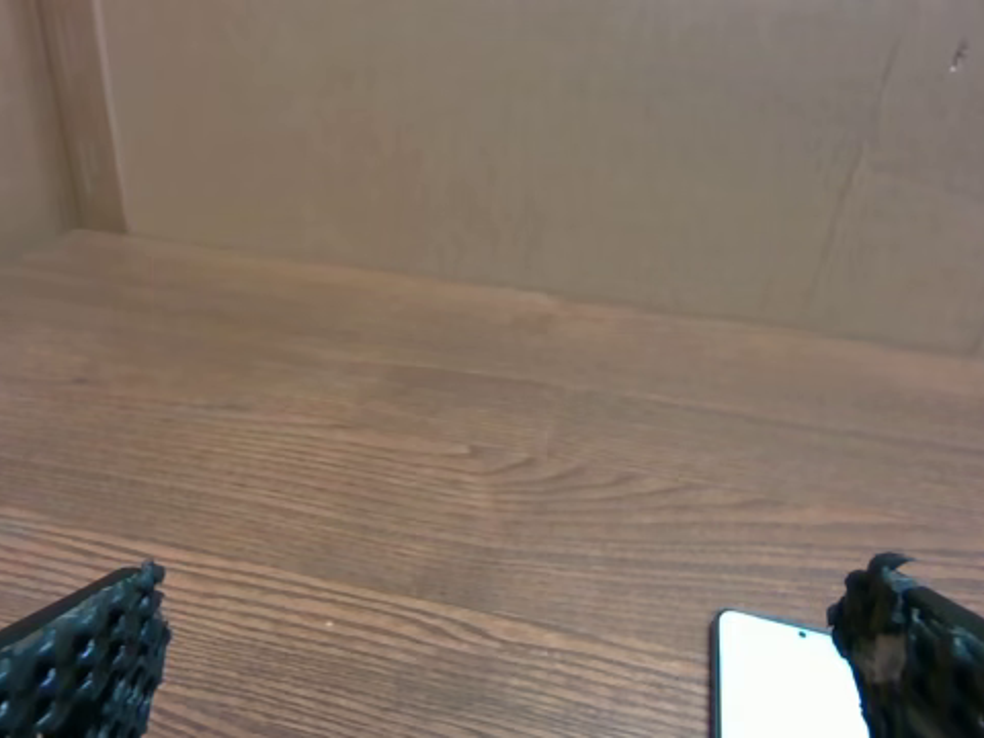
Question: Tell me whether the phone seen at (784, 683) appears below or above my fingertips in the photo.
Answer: below

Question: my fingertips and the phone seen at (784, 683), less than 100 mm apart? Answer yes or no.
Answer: no

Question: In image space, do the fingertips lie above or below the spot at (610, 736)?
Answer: above

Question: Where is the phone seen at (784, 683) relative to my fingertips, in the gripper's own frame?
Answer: 128 mm right, 170 mm down, 122 mm forward

